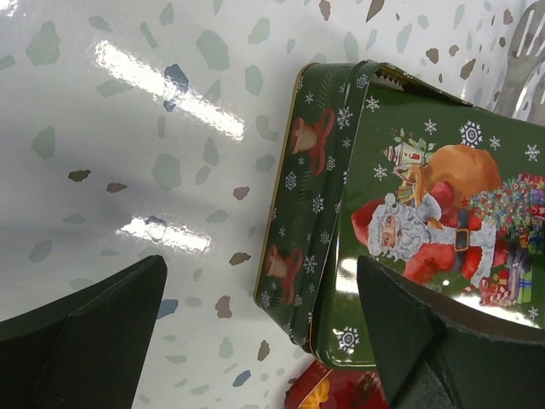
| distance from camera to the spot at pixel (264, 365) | 26.3 centimeters |
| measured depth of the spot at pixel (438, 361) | 7.6 centimeters |
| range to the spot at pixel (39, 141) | 13.6 centimeters |
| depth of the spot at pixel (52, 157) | 14.1 centimeters |
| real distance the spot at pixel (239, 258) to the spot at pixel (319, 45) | 14.1 centimeters |
